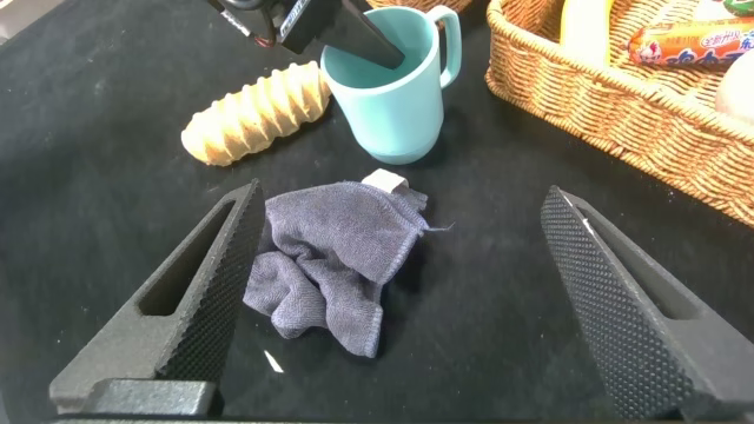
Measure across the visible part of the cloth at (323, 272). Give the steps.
True size ≈ 13.2 cm
Opposite edges: (287, 337), (380, 172)
Size in pixels = √((380 − 287)² + (337 − 172)²) = 189 px
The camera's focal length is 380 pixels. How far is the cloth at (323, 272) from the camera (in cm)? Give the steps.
Distance = focal length × true size / size in pixels = 380 × 13.2 / 189 = 26.5 cm
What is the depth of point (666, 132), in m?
0.230
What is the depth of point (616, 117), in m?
0.248
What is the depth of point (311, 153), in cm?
34.5
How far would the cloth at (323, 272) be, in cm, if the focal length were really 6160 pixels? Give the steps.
Distance = focal length × true size / size in pixels = 6160 × 13.2 / 189 = 430.2 cm
